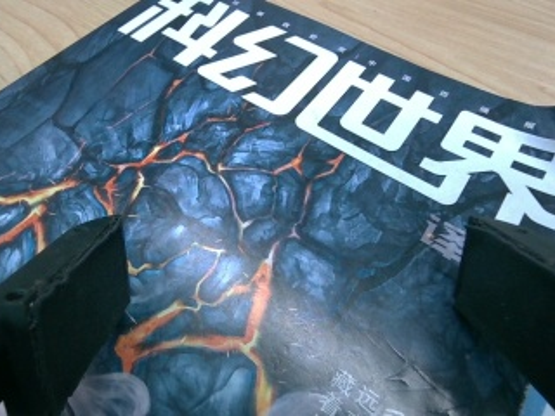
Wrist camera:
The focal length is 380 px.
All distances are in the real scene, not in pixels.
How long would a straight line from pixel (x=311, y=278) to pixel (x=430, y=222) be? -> approx. 39 millimetres
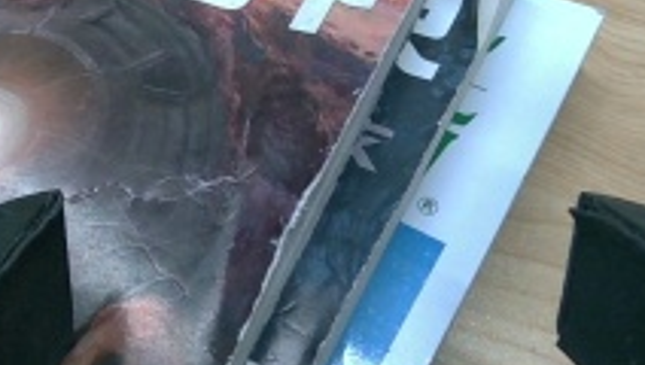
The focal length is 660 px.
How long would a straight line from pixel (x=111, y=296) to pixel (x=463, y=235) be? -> approx. 66 millimetres
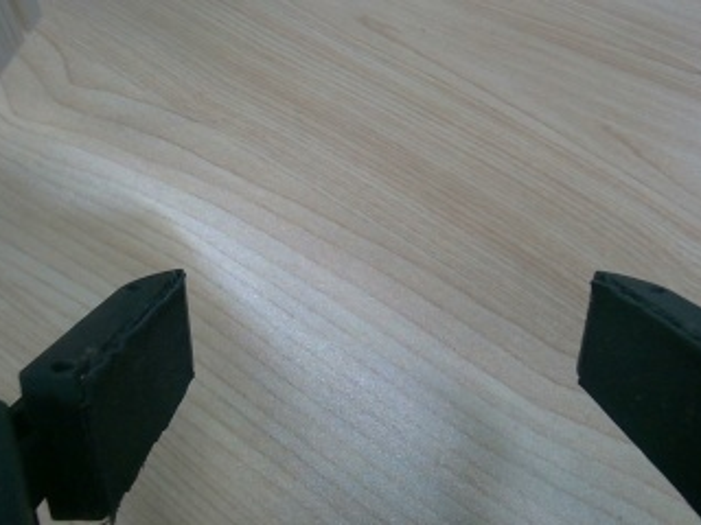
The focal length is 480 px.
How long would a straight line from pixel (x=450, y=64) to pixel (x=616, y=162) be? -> approx. 79 millimetres
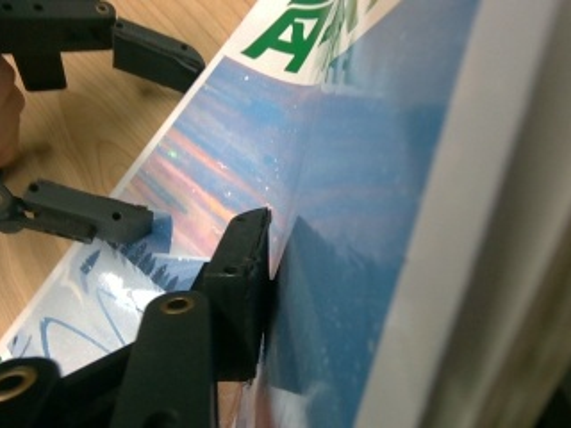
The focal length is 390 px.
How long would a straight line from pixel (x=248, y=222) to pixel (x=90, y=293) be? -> approx. 97 millimetres
